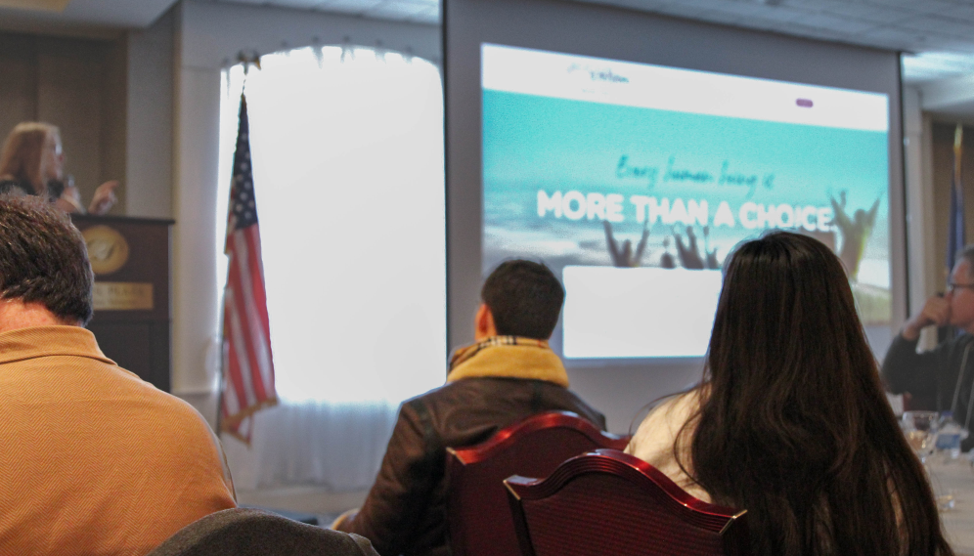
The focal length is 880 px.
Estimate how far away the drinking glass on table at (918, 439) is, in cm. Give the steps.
Edges: (922, 410), (922, 462)
True span ≈ 12.6 cm
Apparent span = 462 - 410 = 52 px
Distance = focal length * true span / apparent span = 880 * 12.6 / 52 = 213.2 cm
